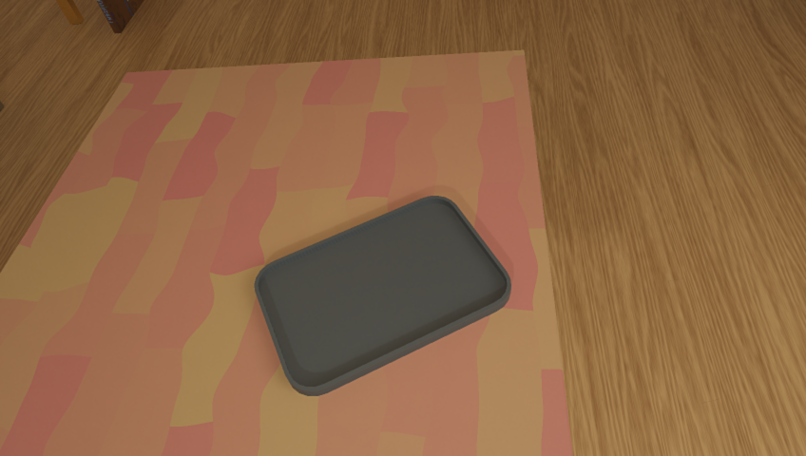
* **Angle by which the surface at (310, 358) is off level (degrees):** 0 degrees
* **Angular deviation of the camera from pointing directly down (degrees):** 41 degrees
